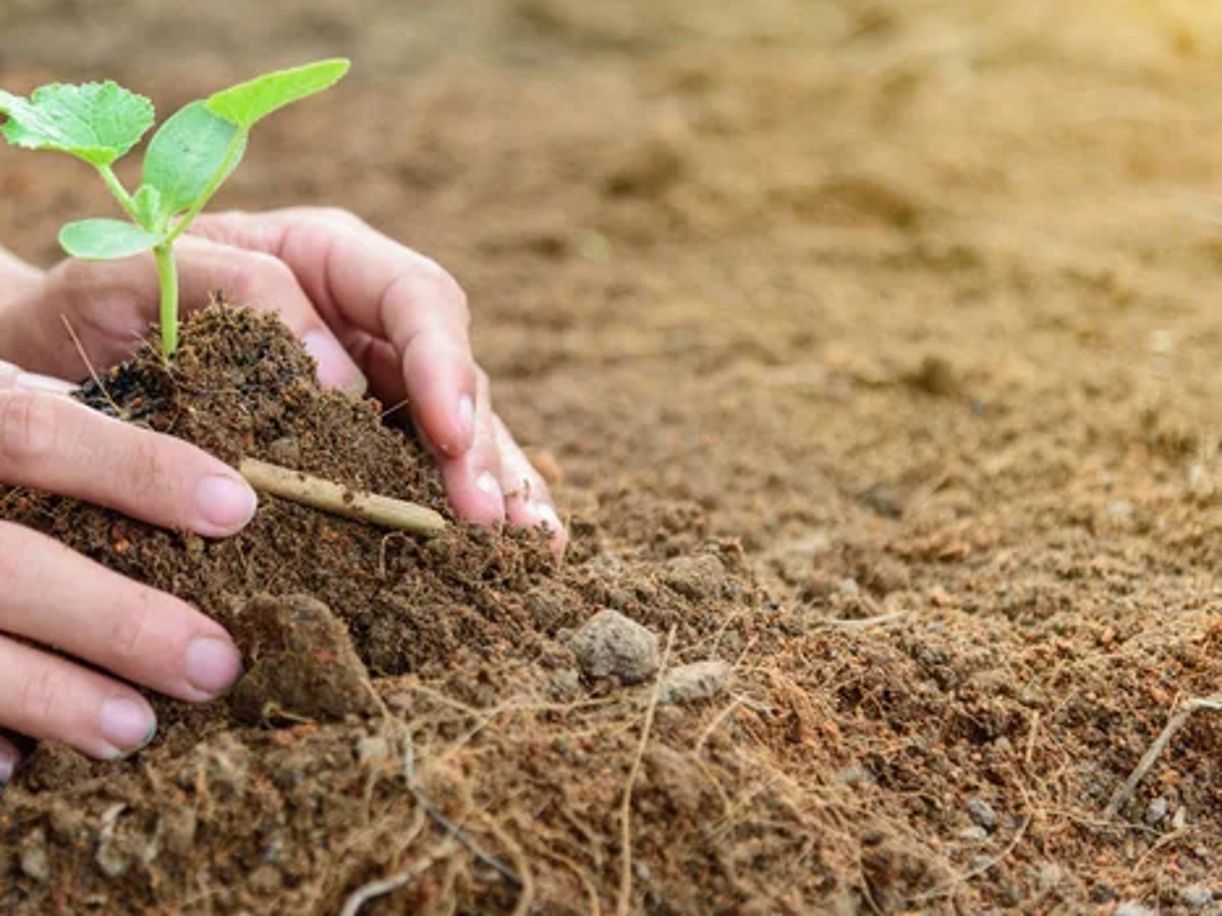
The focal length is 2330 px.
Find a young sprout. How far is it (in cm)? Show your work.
Location: (166, 158)
Opposite edges: (14, 145), (346, 71)
Size in pixels = √((346 − 14)² + (145 − 71)²) = 340 px
Physical size ≈ 7.3 cm
Distance = focal length × physical size / size in pixels = 2330 × 7.3 / 340 = 50.0 cm
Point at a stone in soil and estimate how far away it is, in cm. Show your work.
Location: (296, 663)
Opposite edges: (242, 618), (359, 713)
Size in pixels = √((359 − 242)² + (713 − 618)²) = 151 px
Physical size ≈ 3.1 cm
Distance = focal length × physical size / size in pixels = 2330 × 3.1 / 151 = 47.8 cm
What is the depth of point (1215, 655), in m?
0.540
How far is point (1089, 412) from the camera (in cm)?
70.5
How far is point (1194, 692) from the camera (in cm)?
53.1
